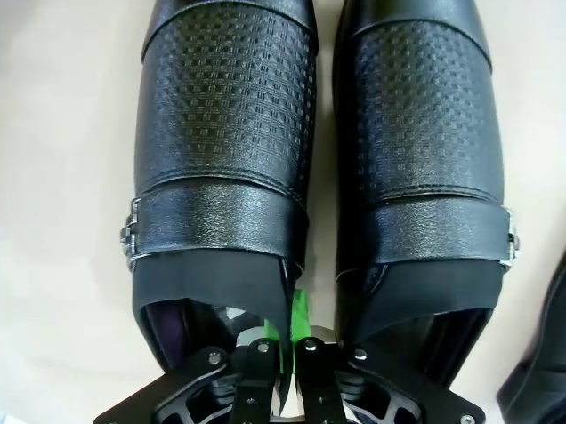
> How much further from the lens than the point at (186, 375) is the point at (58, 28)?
0.060 m
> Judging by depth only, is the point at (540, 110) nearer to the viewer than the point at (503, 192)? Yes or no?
no
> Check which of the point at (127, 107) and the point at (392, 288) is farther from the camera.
the point at (127, 107)
